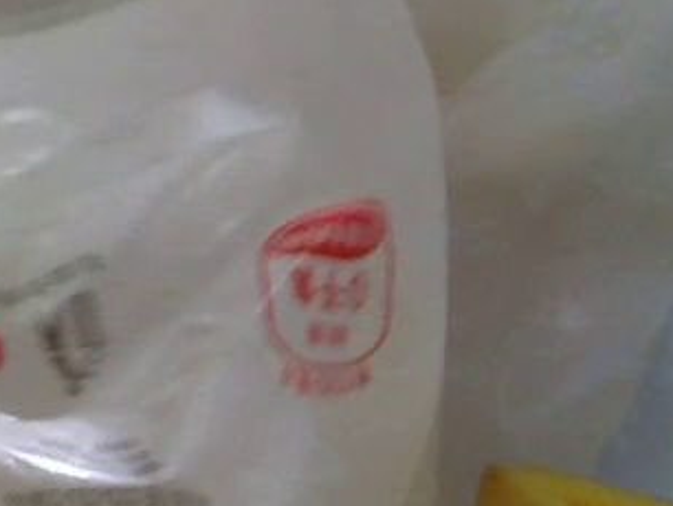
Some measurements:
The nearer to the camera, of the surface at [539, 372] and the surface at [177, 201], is the surface at [177, 201].
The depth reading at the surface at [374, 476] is 3.1 in.
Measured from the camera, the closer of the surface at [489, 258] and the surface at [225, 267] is the surface at [225, 267].
